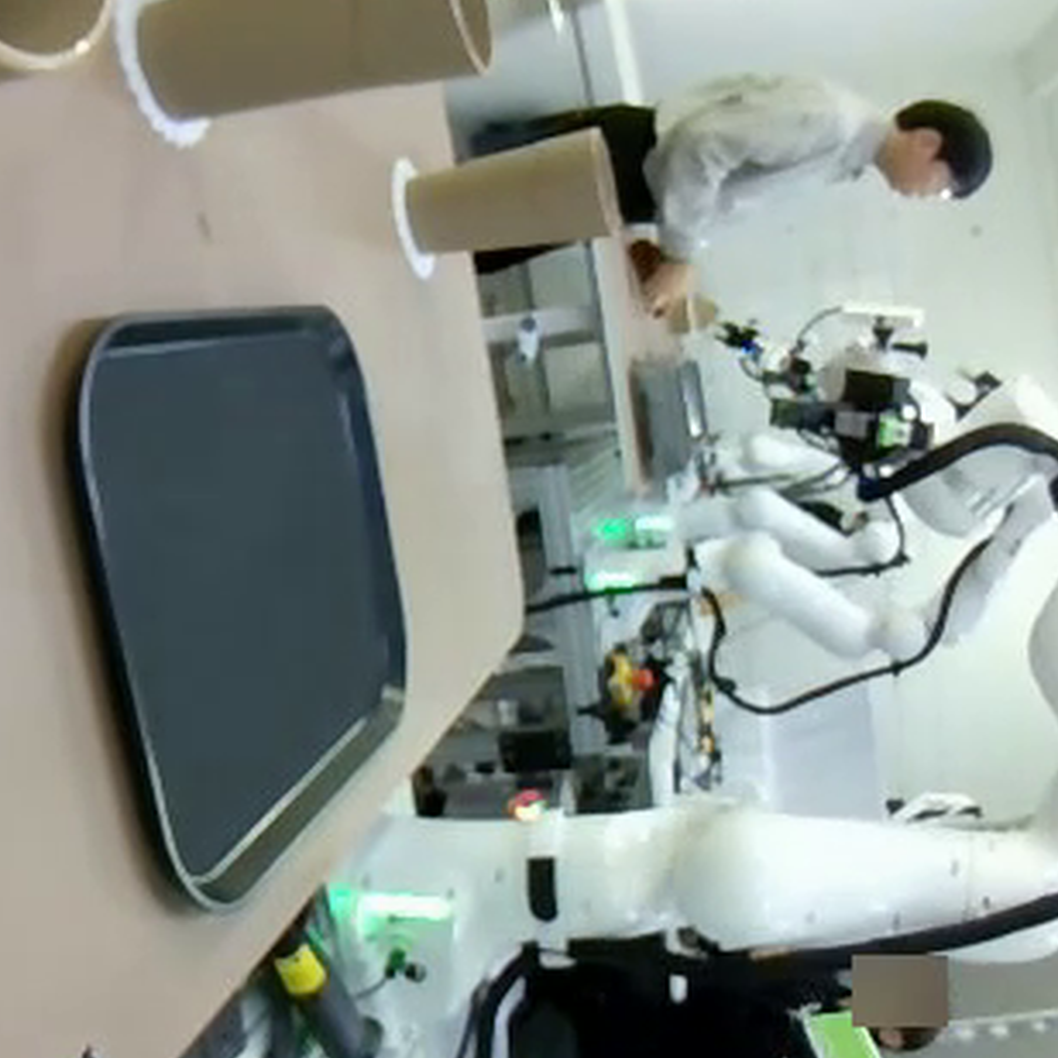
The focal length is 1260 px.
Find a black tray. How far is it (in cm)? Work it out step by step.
Location: (235, 534)
Endpoints: (197, 313), (288, 841)
Span in pixels = √((288 - 197)² + (841 - 313)²) = 536 px
Real span ≈ 26.2 cm
Depth = focal length × real span / span in pixels = 1260 × 26.2 / 536 = 61.6 cm
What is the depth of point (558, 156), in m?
0.892
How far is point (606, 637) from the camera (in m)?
2.555
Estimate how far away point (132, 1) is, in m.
0.553
